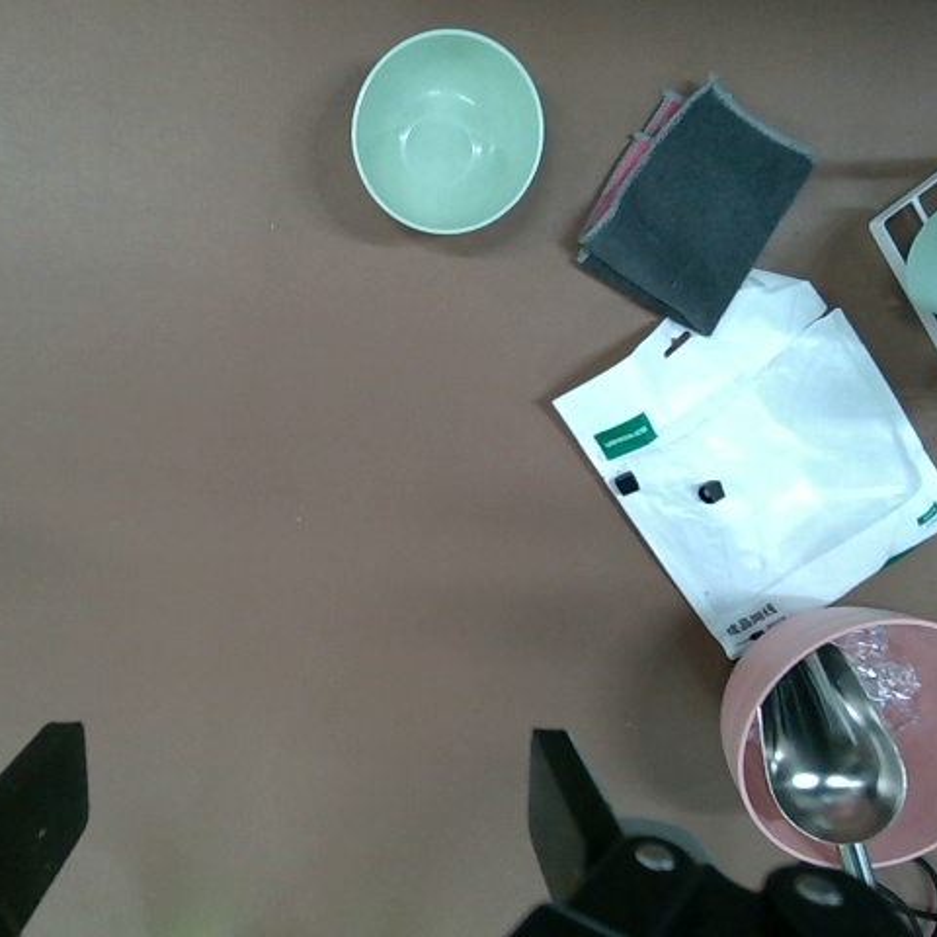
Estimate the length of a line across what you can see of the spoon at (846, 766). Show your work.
True size ~ 9.6 cm
Edges: (779, 807), (891, 740)
Size in pixels = sqrt((891 - 779)**2 + (807 - 740)**2) = 131 px
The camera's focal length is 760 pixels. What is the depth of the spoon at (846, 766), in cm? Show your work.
Depth = focal length * true size / size in pixels = 760 * 9.6 / 131 = 55.7 cm
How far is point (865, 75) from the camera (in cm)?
51.3
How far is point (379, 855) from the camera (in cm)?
64.0
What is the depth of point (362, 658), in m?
0.600
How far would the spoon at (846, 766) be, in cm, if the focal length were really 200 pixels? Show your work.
Depth = focal length * true size / size in pixels = 200 * 9.6 / 131 = 14.7 cm
